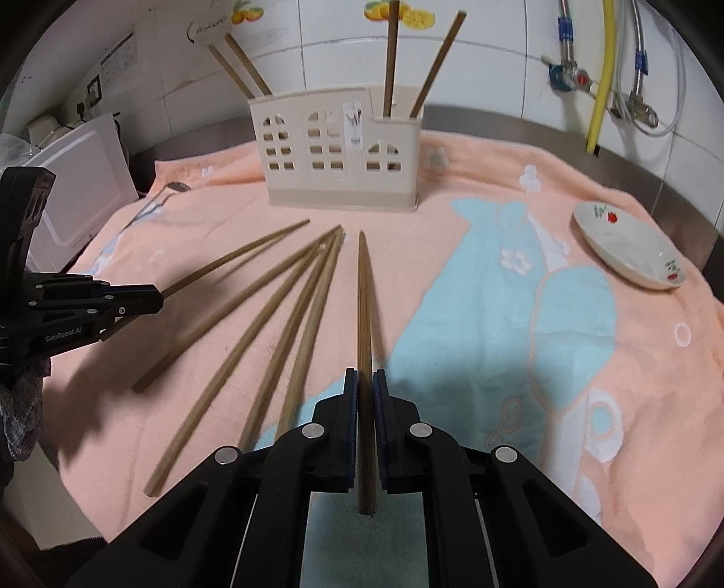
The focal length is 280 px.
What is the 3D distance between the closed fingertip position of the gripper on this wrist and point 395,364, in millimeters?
39

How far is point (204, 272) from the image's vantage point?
0.775 ft

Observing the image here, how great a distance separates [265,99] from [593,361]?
386 mm

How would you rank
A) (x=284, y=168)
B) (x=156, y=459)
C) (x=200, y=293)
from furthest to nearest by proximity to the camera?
1. (x=284, y=168)
2. (x=200, y=293)
3. (x=156, y=459)

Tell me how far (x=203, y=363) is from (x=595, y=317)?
1.012 ft

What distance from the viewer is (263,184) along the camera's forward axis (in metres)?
0.386

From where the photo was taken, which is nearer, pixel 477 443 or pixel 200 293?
pixel 477 443

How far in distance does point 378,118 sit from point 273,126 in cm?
11.9

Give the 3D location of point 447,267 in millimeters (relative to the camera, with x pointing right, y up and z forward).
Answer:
(73, 34, 227)

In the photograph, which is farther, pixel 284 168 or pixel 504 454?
pixel 284 168

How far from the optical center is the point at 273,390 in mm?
154

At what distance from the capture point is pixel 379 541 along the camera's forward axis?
0.095 metres

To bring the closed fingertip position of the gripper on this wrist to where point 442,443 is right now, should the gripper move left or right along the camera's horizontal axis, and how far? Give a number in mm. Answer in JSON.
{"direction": "right", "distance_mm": 23}

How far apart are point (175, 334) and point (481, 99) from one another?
464mm

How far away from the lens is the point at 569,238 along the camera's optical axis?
0.261 meters

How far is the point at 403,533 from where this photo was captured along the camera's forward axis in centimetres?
9.7

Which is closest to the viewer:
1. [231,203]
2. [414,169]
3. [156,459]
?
[156,459]

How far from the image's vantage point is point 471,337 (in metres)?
0.173

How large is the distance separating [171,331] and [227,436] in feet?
0.360

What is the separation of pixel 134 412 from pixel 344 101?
31.8 centimetres

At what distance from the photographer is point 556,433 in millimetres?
118

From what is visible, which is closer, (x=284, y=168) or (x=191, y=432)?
(x=191, y=432)

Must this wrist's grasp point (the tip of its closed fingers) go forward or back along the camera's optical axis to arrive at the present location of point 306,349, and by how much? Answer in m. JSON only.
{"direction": "forward", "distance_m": 0.041}

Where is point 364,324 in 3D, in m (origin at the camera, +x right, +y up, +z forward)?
(0.002, -0.011, 0.179)

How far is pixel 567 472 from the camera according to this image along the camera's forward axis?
3.96 inches

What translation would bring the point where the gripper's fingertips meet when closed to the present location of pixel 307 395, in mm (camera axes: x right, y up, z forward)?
(-32, -13, 22)

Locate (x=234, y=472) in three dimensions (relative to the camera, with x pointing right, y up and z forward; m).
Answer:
(-0.033, -0.044, 0.058)
